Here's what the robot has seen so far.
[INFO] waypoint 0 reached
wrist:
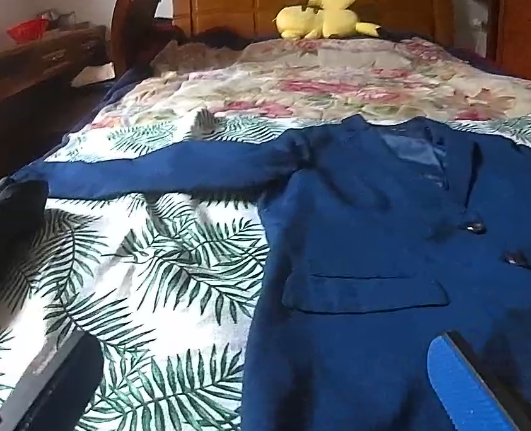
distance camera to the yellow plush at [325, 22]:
1621 mm
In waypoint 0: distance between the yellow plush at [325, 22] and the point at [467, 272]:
1617 mm
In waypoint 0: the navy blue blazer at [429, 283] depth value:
299 mm
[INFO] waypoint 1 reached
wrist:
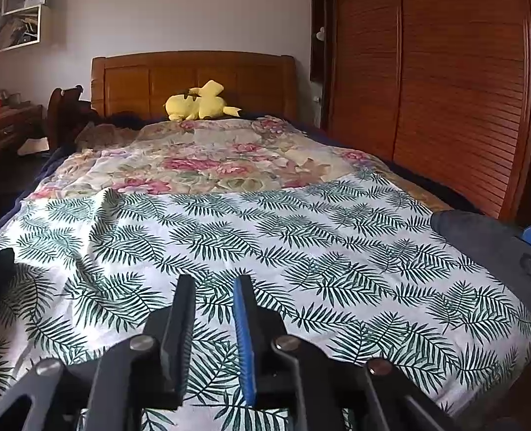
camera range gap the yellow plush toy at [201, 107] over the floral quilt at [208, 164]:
570 mm
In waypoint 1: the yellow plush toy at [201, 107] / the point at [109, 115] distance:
650 mm
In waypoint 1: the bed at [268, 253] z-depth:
648 mm
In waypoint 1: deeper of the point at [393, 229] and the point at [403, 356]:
the point at [393, 229]
